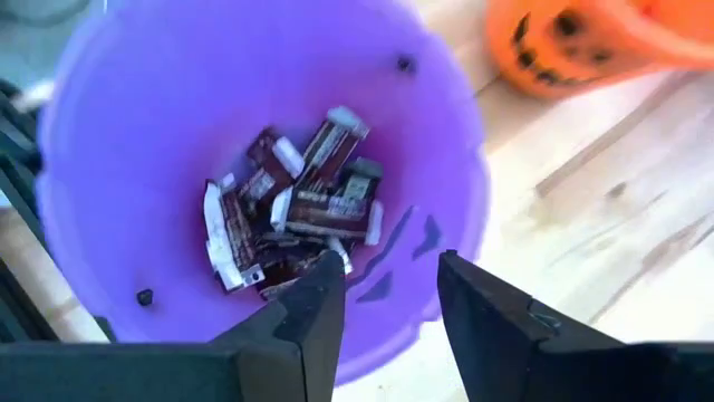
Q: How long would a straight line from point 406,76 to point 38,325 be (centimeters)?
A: 28.2
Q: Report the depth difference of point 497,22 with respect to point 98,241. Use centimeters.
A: 12.6
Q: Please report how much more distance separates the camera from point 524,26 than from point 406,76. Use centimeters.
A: 5.0
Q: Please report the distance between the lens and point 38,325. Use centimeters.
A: 23.6
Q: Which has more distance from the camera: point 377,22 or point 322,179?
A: point 322,179
